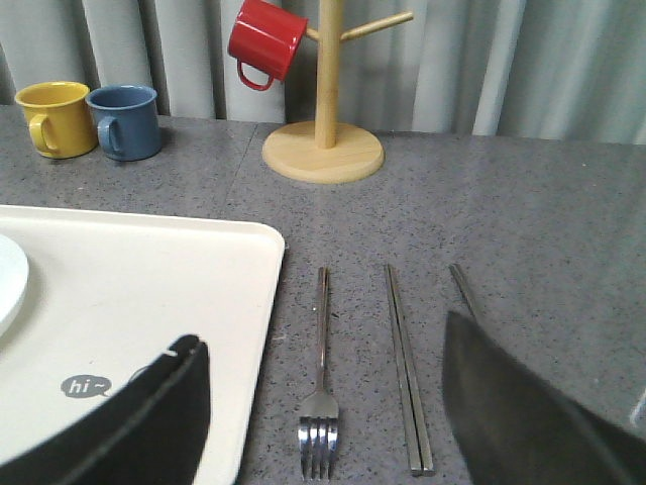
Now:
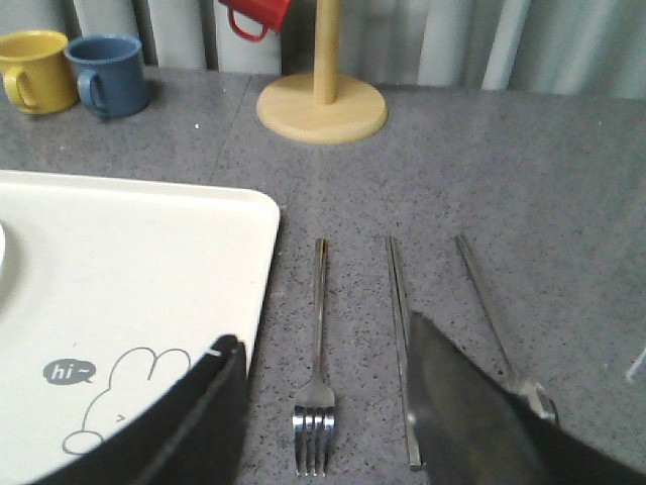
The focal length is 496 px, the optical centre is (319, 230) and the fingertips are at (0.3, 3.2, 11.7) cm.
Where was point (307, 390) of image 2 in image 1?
[312, 402]
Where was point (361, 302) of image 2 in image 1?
[362, 324]
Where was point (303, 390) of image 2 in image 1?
[308, 402]
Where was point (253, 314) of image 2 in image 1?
[260, 334]
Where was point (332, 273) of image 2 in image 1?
[334, 298]
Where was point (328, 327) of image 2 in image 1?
[331, 346]
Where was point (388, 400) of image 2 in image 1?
[388, 412]
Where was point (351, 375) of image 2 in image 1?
[353, 389]
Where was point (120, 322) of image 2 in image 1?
[134, 342]
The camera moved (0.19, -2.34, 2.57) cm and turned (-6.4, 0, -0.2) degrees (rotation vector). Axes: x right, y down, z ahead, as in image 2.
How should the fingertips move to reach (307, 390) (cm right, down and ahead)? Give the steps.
In image 1: (312, 402)
Lens distortion: small
Without the rotation = (312, 402) rotated by (6.4, 0, 0.2) degrees = (312, 342)
Parallax in y = 342 - 390 = -48 px
Pixels from centre = 342 - 230 = 112 px
Depth = (focal length * move down - pixels from centre * move ahead) / parallax = (496 * (-2.34) - 112 * 2.57) / (-48) = (-1160.64 - 287.84) / (-48) = -1448.48 / (-48) = 30.2 cm
Right of the camera = (x - centre x) * depth / focal length = (307 - 319) * 30.2 / 496 = -0.7 cm
Down from the camera = (y - centre y) * depth / focal length = (390 - 230) * 30.2 / 496 = 9.7 cm
Offset = (right, down, depth) - fingertips = (-0.7, 9.7, 30.2) - (0.3, 3.2, 11.7) = (-1.0, 6.5, 18.5) cm
Would closing now pinch that exact spot? no
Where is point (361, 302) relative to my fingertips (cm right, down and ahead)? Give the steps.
In image 1: (362, 324)
Lens distortion: small
Without the rotation = (362, 324) rotated by (6.4, 0, 0.2) degrees = (361, 268)
Parallax in y = 268 - 302 = -34 px
Pixels from centre = 268 - 230 = 38 px
Depth = (focal length * move down - pixels from centre * move ahead) / parallax = (496 * (-2.34) - 38 * 2.57) / (-34) = (-1160.64 - 97.66) / (-34) = -1258.3 / (-34) = 37.0 cm
Right of the camera = (x - centre x) * depth / focal length = (361 - 319) * 37.0 / 496 = 3.1 cm
Down from the camera = (y - centre y) * depth / focal length = (302 - 230) * 37.0 / 496 = 5.4 cm
Offset = (right, down, depth) - fingertips = (3.1, 5.4, 37.0) - (0.3, 3.2, 11.7) = (2.8, 2.2, 25.3) cm
Would closing now pinch that exact spot? no
